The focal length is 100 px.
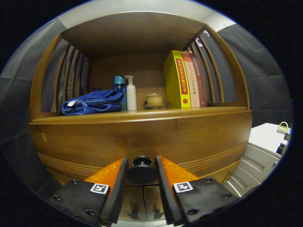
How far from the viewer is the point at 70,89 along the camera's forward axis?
0.326m

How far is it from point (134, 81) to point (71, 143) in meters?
0.464

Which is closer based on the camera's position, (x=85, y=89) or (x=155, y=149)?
(x=155, y=149)

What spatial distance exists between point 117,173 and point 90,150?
73mm

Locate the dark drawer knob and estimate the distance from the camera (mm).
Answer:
(142, 172), 110 mm

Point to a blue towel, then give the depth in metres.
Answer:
(93,102), 0.235 metres

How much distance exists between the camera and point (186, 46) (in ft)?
1.387

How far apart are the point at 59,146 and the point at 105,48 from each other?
0.537 m

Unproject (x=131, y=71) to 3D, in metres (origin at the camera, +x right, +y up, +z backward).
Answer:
(-0.105, 0.262, -0.513)

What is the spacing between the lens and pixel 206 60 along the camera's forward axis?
0.333 meters

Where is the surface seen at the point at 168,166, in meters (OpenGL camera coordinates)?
(0.022, -0.075, -0.113)

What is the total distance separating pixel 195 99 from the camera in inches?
14.44

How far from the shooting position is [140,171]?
4.31 inches

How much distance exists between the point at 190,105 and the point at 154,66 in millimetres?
332

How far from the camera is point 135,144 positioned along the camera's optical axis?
0.144m

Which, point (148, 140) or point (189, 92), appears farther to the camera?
point (189, 92)

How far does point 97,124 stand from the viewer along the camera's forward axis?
0.444 feet

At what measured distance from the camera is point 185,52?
1.164 ft

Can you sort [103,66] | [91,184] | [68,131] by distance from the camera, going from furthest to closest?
[103,66] → [68,131] → [91,184]
